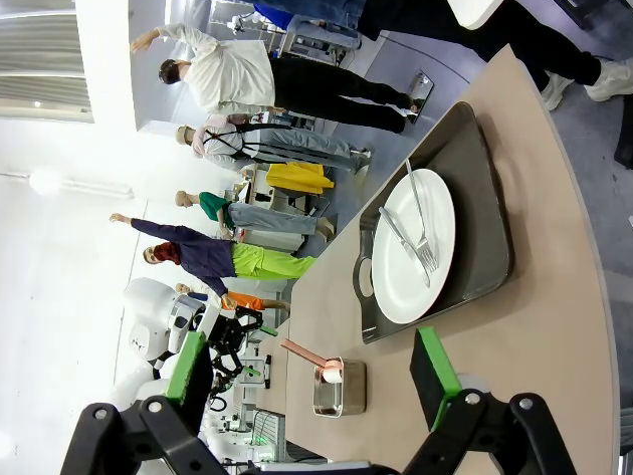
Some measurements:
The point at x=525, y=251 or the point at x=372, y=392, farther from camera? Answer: point at x=372, y=392
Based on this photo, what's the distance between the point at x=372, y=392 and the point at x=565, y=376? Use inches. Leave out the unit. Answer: 17.1
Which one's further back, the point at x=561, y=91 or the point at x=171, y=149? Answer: point at x=171, y=149
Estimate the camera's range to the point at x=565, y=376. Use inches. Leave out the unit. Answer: 11.1
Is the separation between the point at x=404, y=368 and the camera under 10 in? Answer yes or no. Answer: no
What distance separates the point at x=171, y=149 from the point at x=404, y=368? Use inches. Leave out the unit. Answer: 176.6
